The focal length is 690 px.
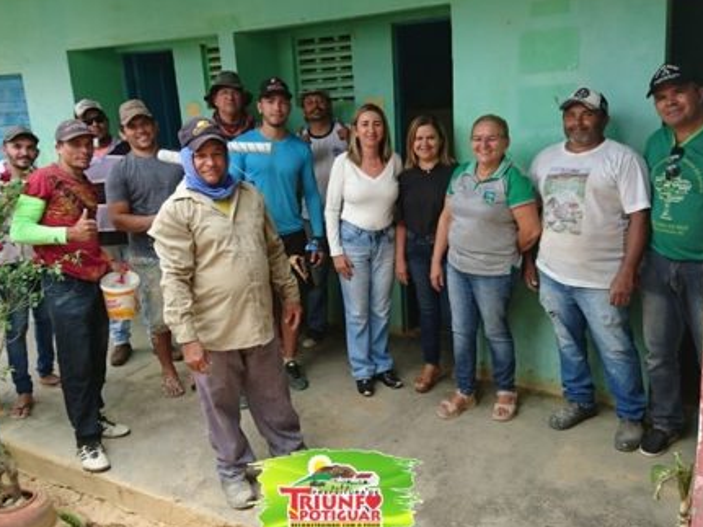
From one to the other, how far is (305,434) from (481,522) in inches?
46.6

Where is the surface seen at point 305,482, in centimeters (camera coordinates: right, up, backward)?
(-22, -106, -333)

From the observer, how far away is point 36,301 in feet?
11.4

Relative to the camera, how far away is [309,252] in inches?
171

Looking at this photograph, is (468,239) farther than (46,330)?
No

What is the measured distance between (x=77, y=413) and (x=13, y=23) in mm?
4071

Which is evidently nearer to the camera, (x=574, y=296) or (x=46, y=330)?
(x=574, y=296)

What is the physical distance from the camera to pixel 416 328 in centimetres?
511

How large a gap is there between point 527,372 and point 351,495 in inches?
57.2

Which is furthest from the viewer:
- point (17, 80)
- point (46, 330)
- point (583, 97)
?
point (17, 80)

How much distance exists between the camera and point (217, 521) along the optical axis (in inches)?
123

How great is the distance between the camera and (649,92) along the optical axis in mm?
3051

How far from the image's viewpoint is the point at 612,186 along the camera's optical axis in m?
3.21

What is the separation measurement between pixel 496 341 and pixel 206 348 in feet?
5.26

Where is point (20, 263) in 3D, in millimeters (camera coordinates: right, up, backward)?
(-1686, 0, -3531)

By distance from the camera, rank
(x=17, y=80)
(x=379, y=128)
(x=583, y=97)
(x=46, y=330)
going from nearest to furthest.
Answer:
(x=583, y=97) < (x=379, y=128) < (x=46, y=330) < (x=17, y=80)

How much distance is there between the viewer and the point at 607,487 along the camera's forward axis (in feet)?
10.2

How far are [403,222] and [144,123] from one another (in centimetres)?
160

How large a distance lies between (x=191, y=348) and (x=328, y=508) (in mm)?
984

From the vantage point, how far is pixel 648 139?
3.29 m

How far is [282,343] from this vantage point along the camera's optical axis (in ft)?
15.0

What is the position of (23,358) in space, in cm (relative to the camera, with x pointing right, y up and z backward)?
(-206, -60, -437)

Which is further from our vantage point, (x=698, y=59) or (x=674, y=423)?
(x=698, y=59)
